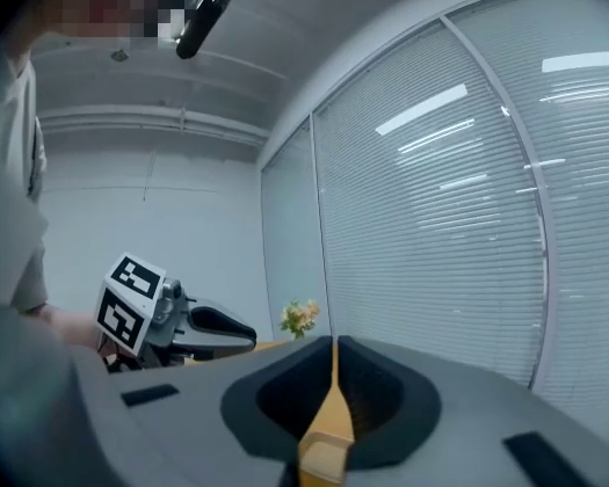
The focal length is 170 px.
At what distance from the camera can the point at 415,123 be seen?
579 mm

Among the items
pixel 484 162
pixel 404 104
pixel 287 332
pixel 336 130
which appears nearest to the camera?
pixel 484 162

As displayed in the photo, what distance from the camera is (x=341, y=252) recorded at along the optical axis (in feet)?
3.21

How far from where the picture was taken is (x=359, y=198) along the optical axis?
2.857ft

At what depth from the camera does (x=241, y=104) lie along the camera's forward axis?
6.822ft

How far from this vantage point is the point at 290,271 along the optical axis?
1.48m

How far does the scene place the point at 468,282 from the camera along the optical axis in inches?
17.50

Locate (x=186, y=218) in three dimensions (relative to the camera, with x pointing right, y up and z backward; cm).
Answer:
(-132.7, 28.1, -181.1)

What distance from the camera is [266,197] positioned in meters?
1.94

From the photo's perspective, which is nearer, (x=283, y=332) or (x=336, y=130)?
(x=336, y=130)

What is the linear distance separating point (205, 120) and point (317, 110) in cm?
123.8

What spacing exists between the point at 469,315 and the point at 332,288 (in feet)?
2.41

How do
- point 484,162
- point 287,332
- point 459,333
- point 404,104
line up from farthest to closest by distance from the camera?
point 287,332, point 404,104, point 459,333, point 484,162

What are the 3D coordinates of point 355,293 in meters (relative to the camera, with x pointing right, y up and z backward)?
(0.271, -0.273, -0.891)

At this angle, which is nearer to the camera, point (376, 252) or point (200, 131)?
point (376, 252)

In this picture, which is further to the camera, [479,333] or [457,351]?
[457,351]

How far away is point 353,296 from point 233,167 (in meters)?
2.11

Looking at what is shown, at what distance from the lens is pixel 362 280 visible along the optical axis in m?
0.85

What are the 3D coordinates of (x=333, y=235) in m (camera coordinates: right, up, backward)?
(0.172, 0.046, -1.034)

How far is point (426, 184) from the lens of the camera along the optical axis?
0.57 metres

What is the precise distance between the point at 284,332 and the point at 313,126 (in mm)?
1842

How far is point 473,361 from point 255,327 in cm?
201.1

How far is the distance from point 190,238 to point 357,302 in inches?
72.13
